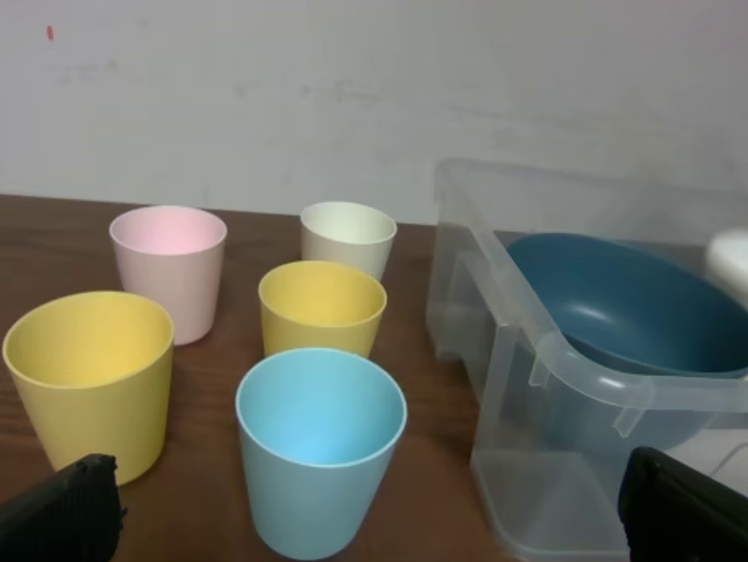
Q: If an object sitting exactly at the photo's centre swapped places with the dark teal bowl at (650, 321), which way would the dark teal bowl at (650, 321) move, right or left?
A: left
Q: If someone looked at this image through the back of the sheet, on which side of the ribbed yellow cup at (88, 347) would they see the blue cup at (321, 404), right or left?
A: left
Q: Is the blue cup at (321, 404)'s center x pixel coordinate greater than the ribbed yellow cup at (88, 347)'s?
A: yes
